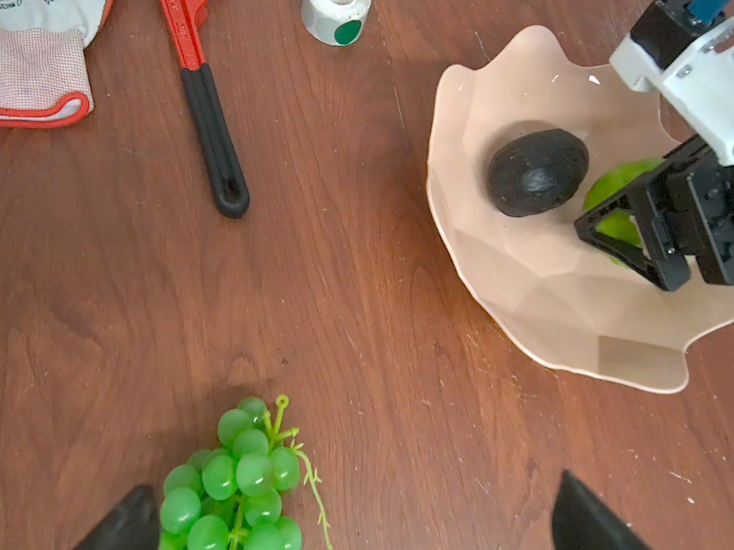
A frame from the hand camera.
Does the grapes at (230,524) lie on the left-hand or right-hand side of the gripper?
Left.
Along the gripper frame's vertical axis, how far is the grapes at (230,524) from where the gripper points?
Down 134 mm.
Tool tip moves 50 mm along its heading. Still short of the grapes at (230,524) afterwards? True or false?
True.
